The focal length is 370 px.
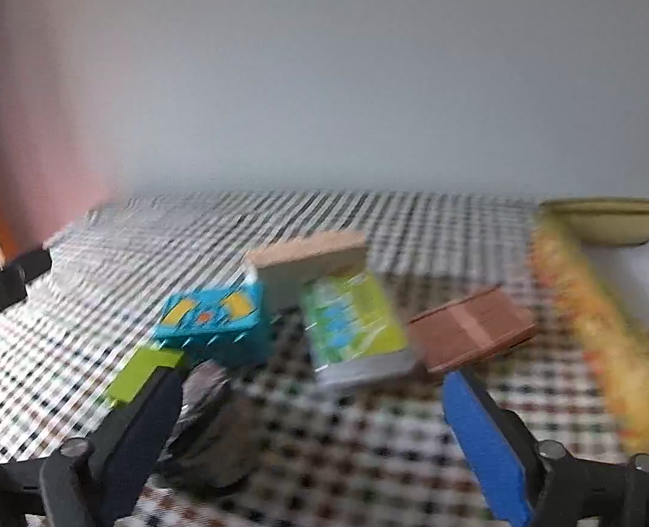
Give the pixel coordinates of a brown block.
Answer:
(473, 328)

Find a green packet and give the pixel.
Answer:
(358, 331)

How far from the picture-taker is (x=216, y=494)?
0.553 feet

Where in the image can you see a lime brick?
[135, 376]

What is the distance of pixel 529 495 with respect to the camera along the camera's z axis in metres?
0.057

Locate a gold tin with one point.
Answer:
[609, 337]

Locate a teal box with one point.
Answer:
[220,319]

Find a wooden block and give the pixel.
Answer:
(307, 256)

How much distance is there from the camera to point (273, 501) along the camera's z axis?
0.164 meters

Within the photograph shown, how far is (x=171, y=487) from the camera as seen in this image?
170 millimetres

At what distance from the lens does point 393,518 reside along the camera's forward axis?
148 mm

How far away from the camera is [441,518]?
14.3 cm
